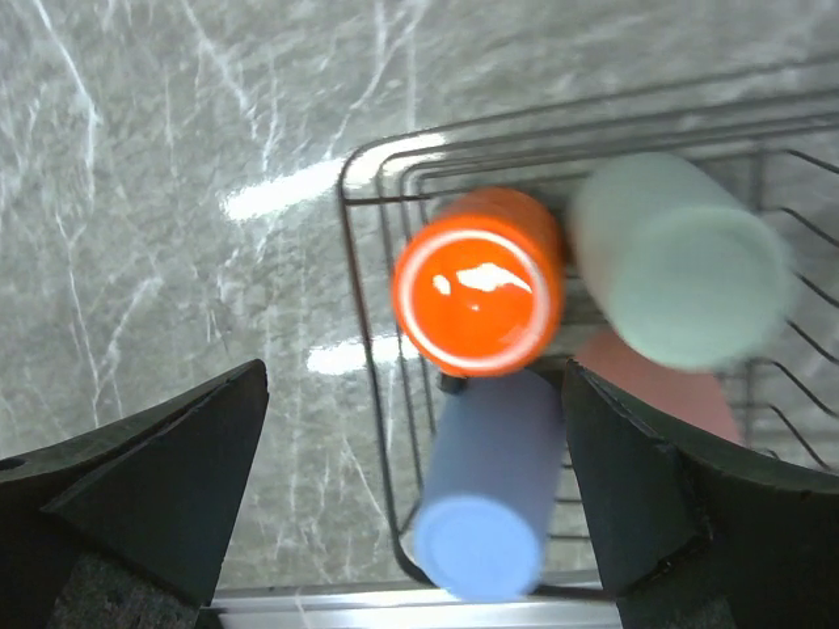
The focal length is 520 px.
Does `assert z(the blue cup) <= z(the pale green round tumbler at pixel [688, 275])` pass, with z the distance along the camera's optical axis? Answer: no
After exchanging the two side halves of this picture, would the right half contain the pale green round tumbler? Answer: no
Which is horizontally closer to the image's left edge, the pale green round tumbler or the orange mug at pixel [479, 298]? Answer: the orange mug
